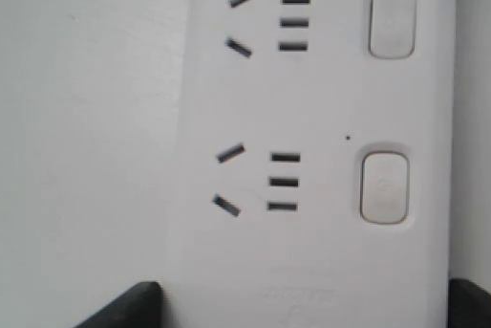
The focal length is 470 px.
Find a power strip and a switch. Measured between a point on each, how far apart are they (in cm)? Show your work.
Power strip: pixel (306, 279), depth ≈ 11.1 cm
Switch: pixel (393, 16), depth ≈ 12.0 cm
Gap across the image ≈ 6.9 cm
Depth gap = 12.0 − 11.1 = 0.9 cm
Distance = √(gap across the image² + depth gap²) = √(6.9² + 0.9²) = 7.0 cm
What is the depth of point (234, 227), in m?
0.115
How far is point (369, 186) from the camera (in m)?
0.113
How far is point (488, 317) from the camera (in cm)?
9.5
